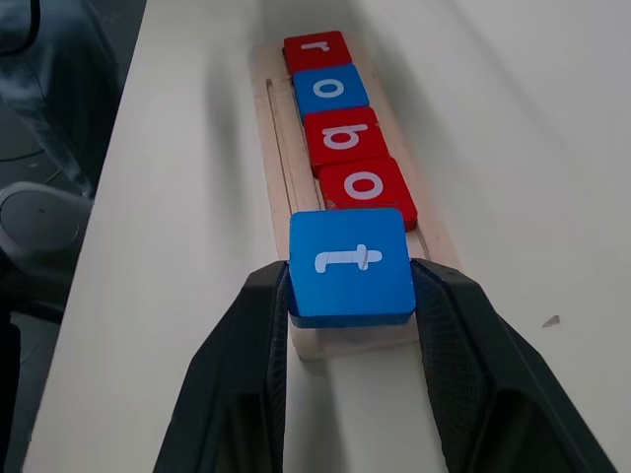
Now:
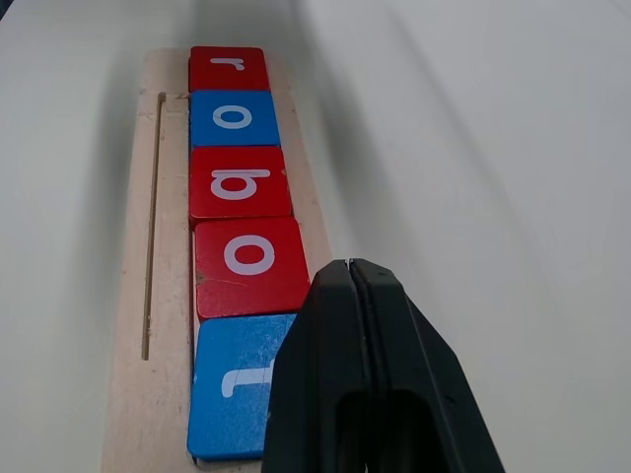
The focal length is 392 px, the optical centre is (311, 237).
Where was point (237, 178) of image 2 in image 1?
[342, 133]
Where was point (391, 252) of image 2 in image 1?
[472, 180]
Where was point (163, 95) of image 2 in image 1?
[268, 80]
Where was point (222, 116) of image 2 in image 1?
[320, 89]
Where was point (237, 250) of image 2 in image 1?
[353, 183]
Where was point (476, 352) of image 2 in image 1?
[554, 248]
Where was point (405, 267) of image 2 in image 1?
[485, 190]
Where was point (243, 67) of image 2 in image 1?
[328, 48]
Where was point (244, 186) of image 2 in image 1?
[348, 138]
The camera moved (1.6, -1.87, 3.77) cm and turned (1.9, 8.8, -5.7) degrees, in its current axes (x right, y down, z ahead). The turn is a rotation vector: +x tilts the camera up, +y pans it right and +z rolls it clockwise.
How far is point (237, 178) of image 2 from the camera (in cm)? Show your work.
Same point in image 1: (342, 133)
Lens distortion: small
Corrected for the turn = (342, 133) rotated by (-1.9, -8.8, 5.7) degrees = (291, 148)
Parallax in x = 291 - 237 = 54 px
Pixels from centre = 291 - 311 = -20 px
Depth = (focal length * move right - pixels from centre * move ahead) / parallax = (392 * 1.6 - (-20) * 3.77) / 54 = (627.2 - (-75.4)) / 54 = 702.6 / 54 = 13.0 cm
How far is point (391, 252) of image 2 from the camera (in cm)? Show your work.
Same point in image 1: (472, 180)
Lens distortion: small
Corrected for the turn = (472, 180) rotated by (-1.9, -8.8, 5.7) degrees = (409, 208)
Parallax in y = 208 - 252 = -44 px
Pixels from centre = 208 - 237 = -29 px
Depth = (focal length * move down - pixels from centre * move ahead) / parallax = (392 * (-1.87) - (-29) * 3.77) / (-44) = (-733.04 - (-109.33)) / (-44) = -623.71 / (-44) = 14.2 cm
